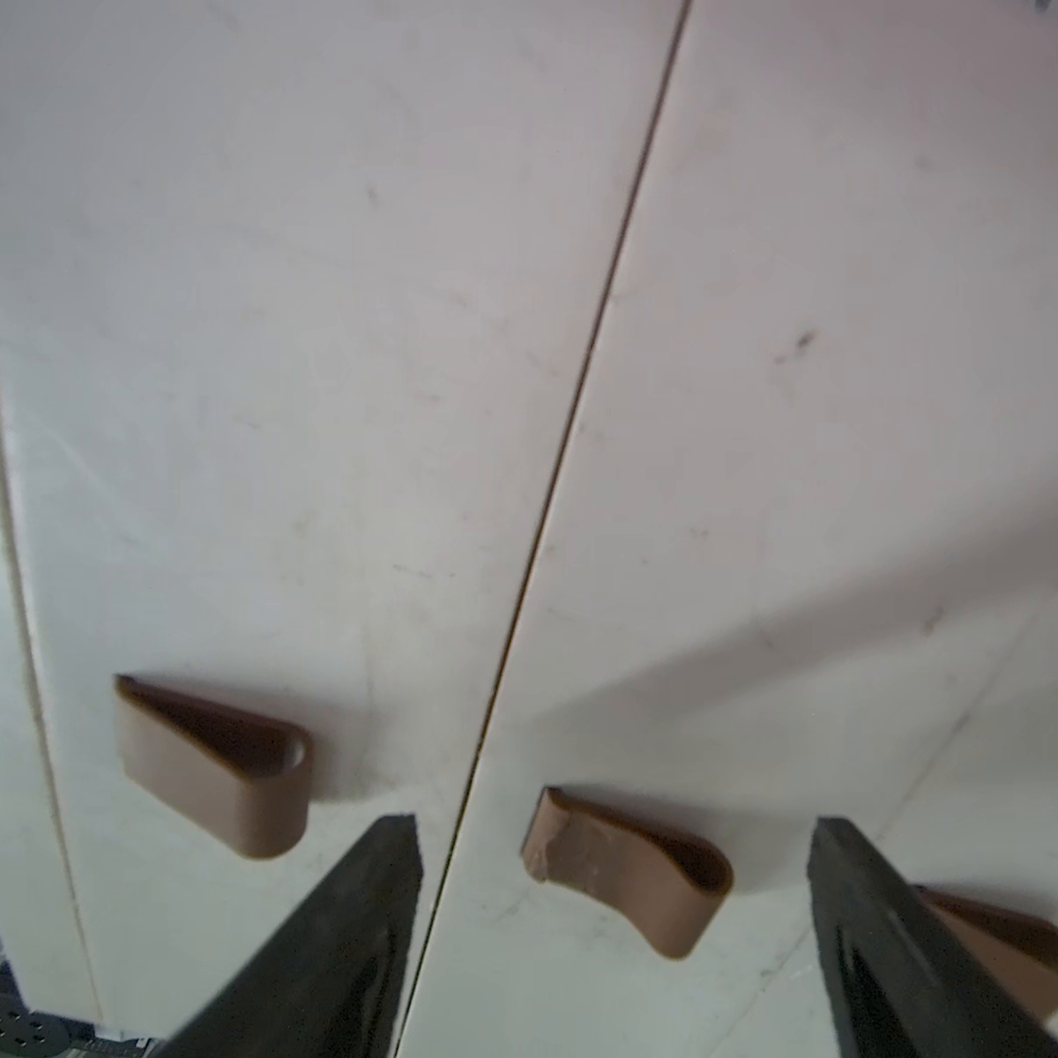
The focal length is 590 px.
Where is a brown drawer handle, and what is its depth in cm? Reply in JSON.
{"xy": [645, 868], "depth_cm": 11.0}
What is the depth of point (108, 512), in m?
0.090
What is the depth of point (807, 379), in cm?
7.7
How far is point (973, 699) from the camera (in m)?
0.098
